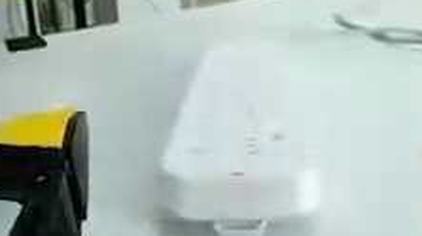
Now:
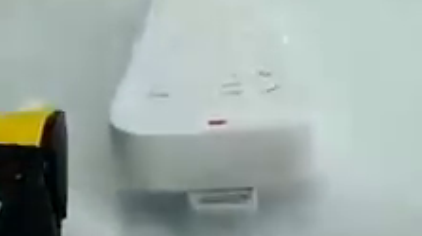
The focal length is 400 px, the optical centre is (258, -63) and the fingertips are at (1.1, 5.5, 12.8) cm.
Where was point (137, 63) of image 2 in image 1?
[182, 123]
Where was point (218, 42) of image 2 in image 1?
[248, 109]
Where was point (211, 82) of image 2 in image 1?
[242, 140]
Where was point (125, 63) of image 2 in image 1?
[172, 122]
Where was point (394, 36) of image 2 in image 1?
[406, 100]
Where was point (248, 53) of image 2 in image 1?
[277, 116]
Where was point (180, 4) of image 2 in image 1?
[221, 66]
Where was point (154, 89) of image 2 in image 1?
[195, 146]
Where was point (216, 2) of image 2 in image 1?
[253, 65]
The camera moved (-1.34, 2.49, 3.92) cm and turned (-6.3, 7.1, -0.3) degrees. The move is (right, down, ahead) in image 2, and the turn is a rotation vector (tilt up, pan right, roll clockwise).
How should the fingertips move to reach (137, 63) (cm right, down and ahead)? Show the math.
In image 1: (182, 123)
Lens distortion: too large to triangulate
Depth by eye ≈ 15.3 cm
Right of the camera ≈ -5.0 cm
Down from the camera ≈ 5.2 cm
From the fingertips = (right, down, depth) - fingertips = (-5.0, 5.2, 15.3) - (1.1, 5.5, 12.8) = (-6.1, -0.3, 2.5) cm
Would the fingertips close on that exact spot? no
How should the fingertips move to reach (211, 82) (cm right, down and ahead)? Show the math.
In image 1: (242, 140)
Lens distortion: too large to triangulate
Depth by eye ≈ 13.9 cm
Right of the camera ≈ -1.7 cm
Down from the camera ≈ 5.3 cm
From the fingertips = (right, down, depth) - fingertips = (-1.7, 5.3, 13.9) - (1.1, 5.5, 12.8) = (-2.8, -0.2, 1.1) cm
Would the fingertips close on that exact spot? maybe
